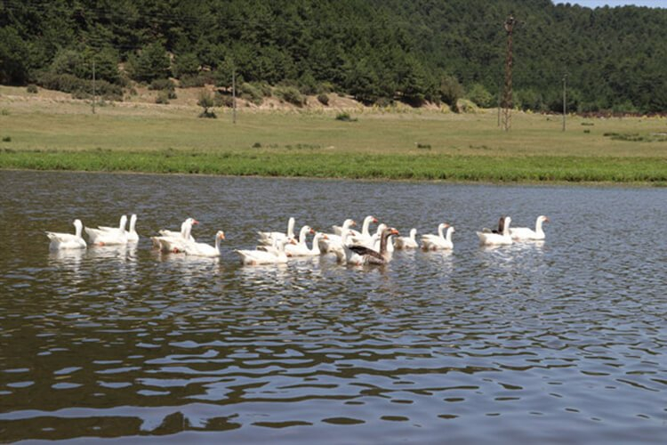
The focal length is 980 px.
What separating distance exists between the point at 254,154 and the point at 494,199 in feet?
92.0

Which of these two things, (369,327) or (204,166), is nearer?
(369,327)

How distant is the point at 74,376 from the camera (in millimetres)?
12422

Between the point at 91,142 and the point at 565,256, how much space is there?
5643 centimetres

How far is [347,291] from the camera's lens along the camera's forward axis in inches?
770

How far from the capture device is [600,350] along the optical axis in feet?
47.2

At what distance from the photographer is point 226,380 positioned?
485 inches

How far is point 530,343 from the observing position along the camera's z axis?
14.8 meters

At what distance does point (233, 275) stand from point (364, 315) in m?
5.19

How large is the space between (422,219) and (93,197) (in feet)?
47.9

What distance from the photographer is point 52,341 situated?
14.4 meters

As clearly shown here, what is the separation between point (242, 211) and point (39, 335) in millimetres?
20894

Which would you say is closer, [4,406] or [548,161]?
[4,406]

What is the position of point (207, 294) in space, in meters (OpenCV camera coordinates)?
(-2.41, 1.37, 18.72)

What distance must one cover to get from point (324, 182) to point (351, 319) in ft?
114

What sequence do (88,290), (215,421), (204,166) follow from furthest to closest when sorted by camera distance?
1. (204,166)
2. (88,290)
3. (215,421)

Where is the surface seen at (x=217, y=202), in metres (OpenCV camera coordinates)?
(-4.63, -0.80, 38.94)

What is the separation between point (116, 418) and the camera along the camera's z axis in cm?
1080

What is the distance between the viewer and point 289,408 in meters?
11.2

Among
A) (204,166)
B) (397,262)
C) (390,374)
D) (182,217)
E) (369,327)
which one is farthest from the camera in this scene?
(204,166)

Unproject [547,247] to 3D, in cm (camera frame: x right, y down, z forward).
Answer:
(606, 72, 2767)

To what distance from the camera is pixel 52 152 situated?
6625cm

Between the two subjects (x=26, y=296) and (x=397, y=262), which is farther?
(x=397, y=262)
